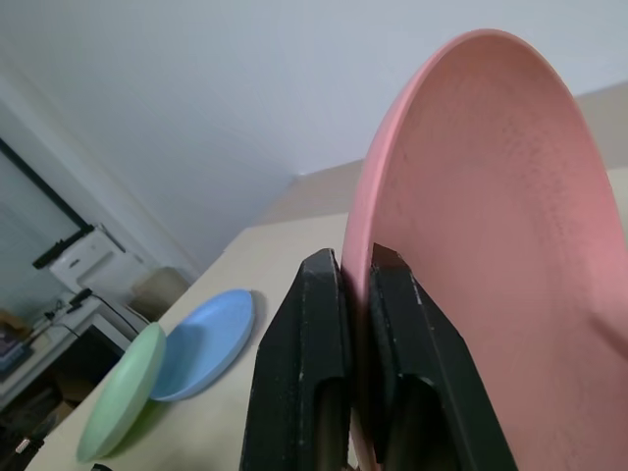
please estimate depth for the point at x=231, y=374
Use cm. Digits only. 47.1
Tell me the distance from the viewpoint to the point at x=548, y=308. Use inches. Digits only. 6.9
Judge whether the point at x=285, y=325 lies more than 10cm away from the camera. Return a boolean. false
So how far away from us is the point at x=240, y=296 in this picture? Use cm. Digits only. 59.8
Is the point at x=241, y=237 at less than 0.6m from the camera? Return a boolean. false
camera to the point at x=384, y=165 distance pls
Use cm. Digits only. 8.1
